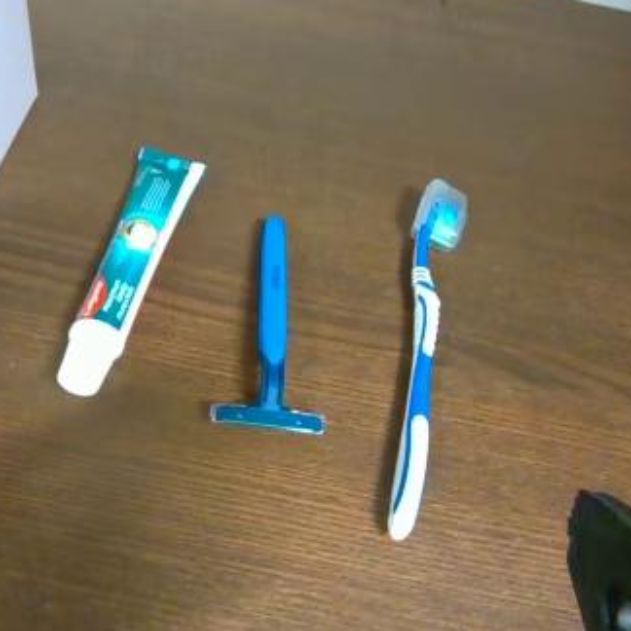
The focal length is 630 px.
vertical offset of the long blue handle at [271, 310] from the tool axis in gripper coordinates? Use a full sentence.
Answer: The TCP, moving up or down in the gripper frame to center on the long blue handle at [271, 310], needs to go 1.6 inches down.
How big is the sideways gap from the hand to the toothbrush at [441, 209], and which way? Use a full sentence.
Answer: To line the gripper up with the toothbrush at [441, 209], it needs to move 4.1 inches to the right.
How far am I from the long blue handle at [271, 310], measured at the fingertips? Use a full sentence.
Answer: From the fingertips, the distance to the long blue handle at [271, 310] comes to 6.8 inches.
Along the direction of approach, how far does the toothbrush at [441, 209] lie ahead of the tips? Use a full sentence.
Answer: Along where the gripper points, the separation between its tips and the toothbrush at [441, 209] is 9.4 inches.
